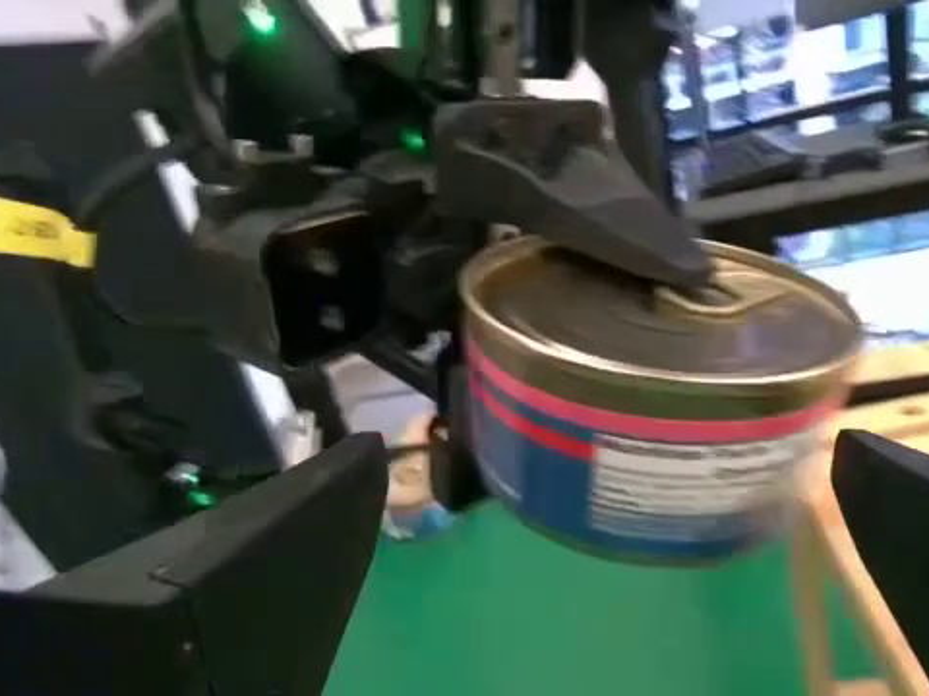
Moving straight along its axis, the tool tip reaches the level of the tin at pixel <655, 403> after 1 cm.
